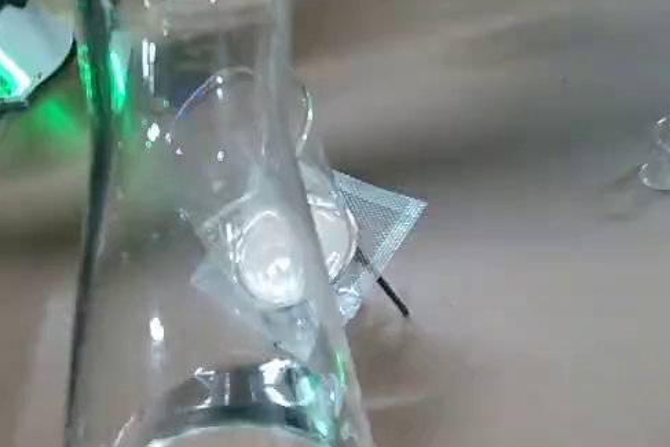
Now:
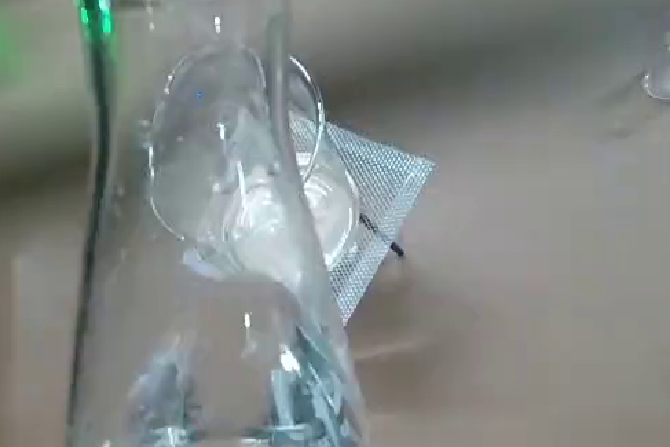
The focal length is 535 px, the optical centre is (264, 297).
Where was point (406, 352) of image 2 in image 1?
[404, 408]
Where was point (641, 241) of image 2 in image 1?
[644, 314]
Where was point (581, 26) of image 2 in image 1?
[581, 128]
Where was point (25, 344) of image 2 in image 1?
[42, 376]
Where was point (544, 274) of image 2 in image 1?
[545, 340]
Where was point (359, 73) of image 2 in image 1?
[380, 158]
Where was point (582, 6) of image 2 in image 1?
[582, 112]
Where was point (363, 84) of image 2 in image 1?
[382, 167]
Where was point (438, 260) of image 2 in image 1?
[441, 321]
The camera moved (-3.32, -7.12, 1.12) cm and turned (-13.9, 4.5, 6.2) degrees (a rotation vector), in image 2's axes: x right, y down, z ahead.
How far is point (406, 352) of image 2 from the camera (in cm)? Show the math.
Match in image 1: (404, 408)
Lens distortion: small
Without the rotation = (404, 408) rotated by (13.9, -4.5, -6.2) degrees = (362, 263)
Shift in y = 263 - 352 = -89 px
Pixels from centre = 263 - 297 = -34 px
Depth = (focal length · move down - pixels from centre · move ahead) / shift = (535 · (-7.12) - (-34) · 1.12) / (-89) = (-3809.2 - (-38.08)) / (-89) = -3771.12 / (-89) = 42.4 cm
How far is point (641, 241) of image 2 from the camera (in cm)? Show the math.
Match in image 1: (644, 314)
Lens distortion: small
Without the rotation = (644, 314) rotated by (13.9, -4.5, -6.2) degrees = (587, 147)
Shift in y = 147 - 241 = -94 px
Pixels from centre = 147 - 297 = -150 px
Depth = (focal length · move down - pixels from centre · move ahead) / shift = (535 · (-7.12) - (-150) · 1.12) / (-94) = (-3809.2 - (-168)) / (-94) = -3641.2 / (-94) = 38.7 cm
